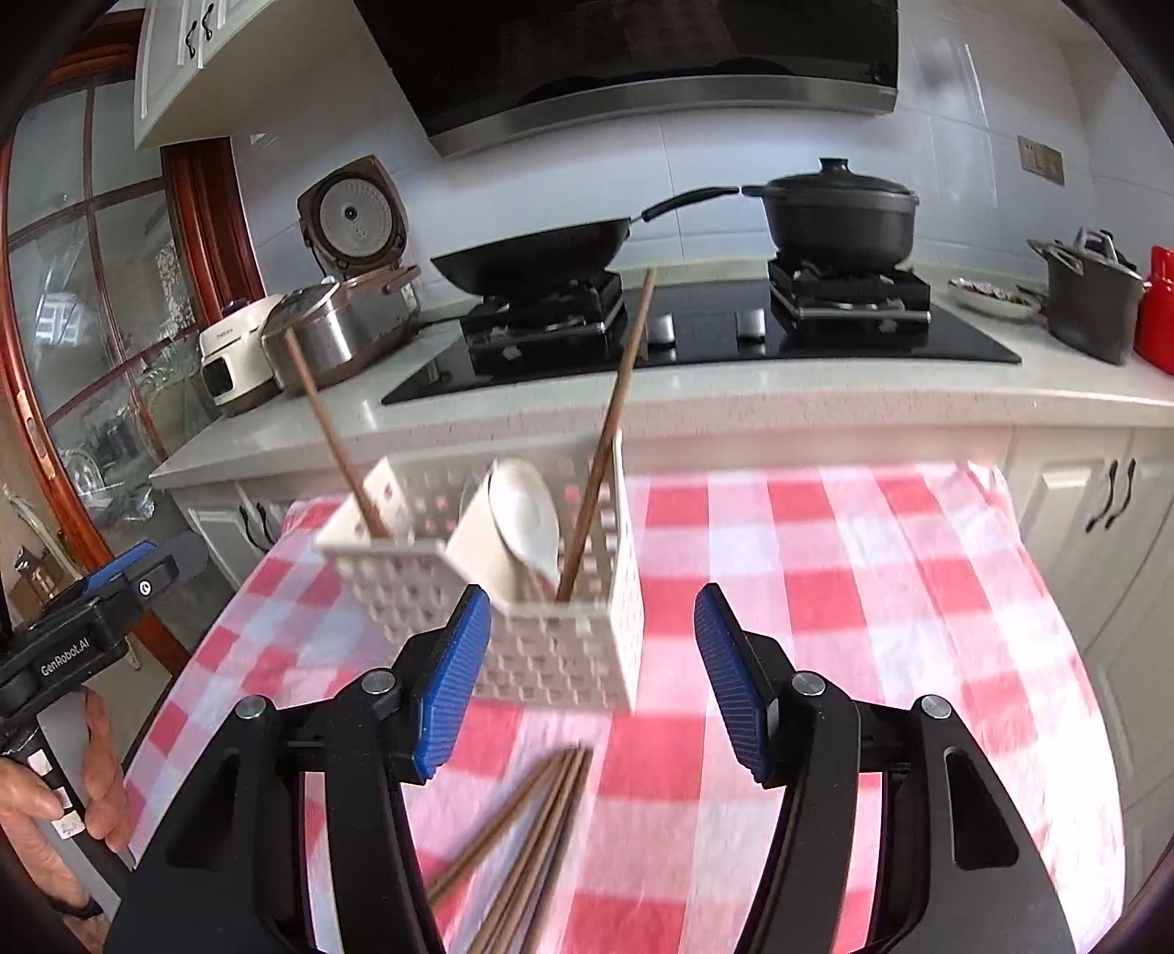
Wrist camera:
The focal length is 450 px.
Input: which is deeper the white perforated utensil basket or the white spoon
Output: The white spoon.
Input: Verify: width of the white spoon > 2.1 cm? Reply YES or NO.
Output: YES.
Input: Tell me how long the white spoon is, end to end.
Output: 7.2 cm.
